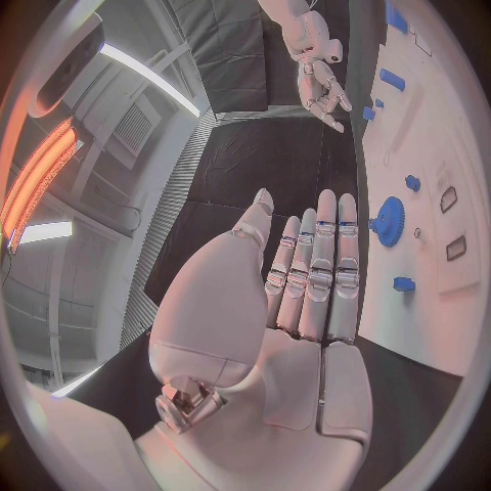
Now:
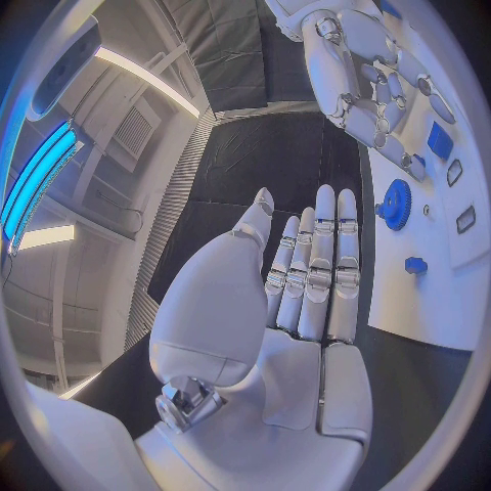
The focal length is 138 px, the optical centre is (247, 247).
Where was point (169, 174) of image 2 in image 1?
[168, 173]
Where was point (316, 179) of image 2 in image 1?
[314, 184]
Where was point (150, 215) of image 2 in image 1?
[148, 213]
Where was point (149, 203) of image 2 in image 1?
[148, 201]
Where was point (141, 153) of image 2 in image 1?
[140, 151]
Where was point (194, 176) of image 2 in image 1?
[193, 176]
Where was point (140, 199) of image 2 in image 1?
[138, 197]
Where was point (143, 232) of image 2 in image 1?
[141, 230]
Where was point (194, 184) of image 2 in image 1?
[193, 184]
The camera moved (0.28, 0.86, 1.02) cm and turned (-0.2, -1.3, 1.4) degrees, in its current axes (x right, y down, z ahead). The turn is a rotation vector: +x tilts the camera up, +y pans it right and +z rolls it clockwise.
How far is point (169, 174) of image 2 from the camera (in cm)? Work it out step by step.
Same point in image 1: (168, 173)
Lens distortion: too large to triangulate
Depth by eye ≈ 149.2 cm
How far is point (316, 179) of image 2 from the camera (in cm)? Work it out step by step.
Same point in image 1: (314, 184)
Lens distortion: too large to triangulate
Depth by eye ≈ 70.1 cm
